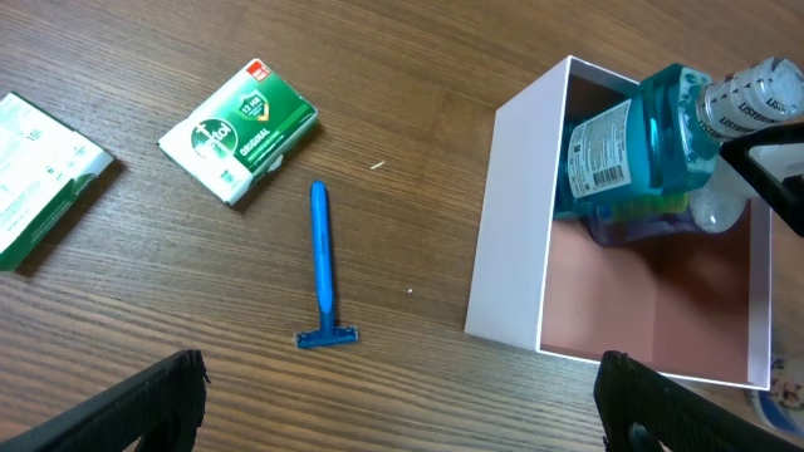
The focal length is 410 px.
If the blue mouthwash bottle near [637, 151] were reflected across the gripper in the camera view, which side of the gripper would it end up on, right or left? Left
Suppose a fan blew on the green soap box near [52, 161] from the side that faces the centre of the picture. Which way would it get pushed, left or right? Left
